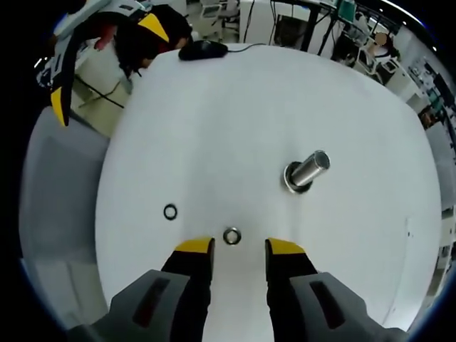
Taking the upright bolt as the fixed target, in which direction, right or left, must the washer travel within the frame?
Answer: right
Relative to the photo, should the washer be pushed down or up so it arrives at the upright bolt?
Answer: up
With fingers that open to 40mm, is the washer too wide for the gripper to close around it? Return a boolean.
Answer: false
